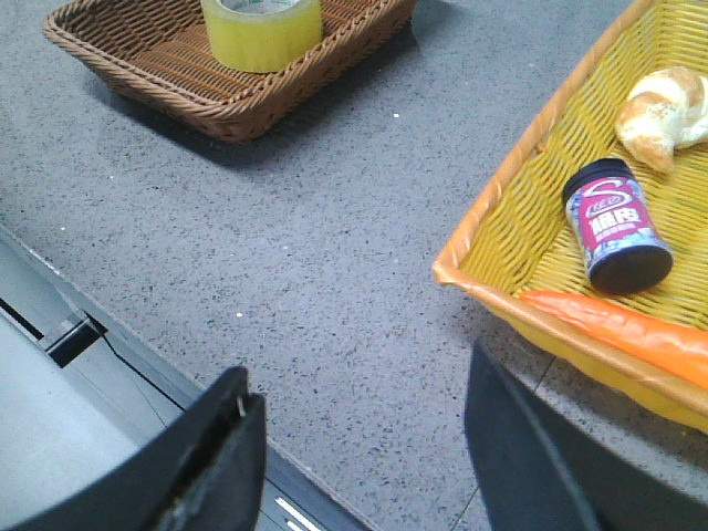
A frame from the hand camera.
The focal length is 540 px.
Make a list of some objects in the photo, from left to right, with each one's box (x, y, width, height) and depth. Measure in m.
1. brown wicker basket: [43, 0, 373, 144]; 0.548 m
2. yellow tape roll: [201, 0, 122, 73]; 0.488 m
3. yellow basket: [433, 0, 275, 433]; 0.346 m
4. orange carrot: [521, 290, 187, 98]; 0.286 m
5. purple jar: [563, 158, 110, 136]; 0.339 m
6. croissant: [615, 66, 93, 107]; 0.401 m

